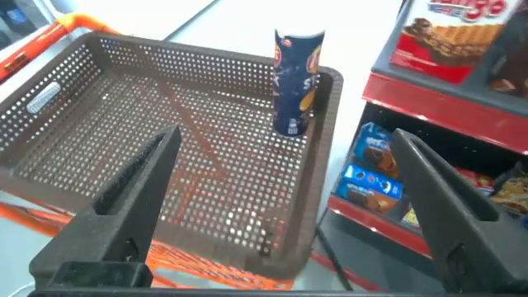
Of the two, the can and the basket, which one is farther back? -> When the can and the basket are compared by camera distance, the farther is the basket.
How long would a straight line from the can to the basket be in m? A rough figure will do. -> Going straight from the can to the basket covers 0.34 m.
0.027 m: is the can wider than that? -> Yes
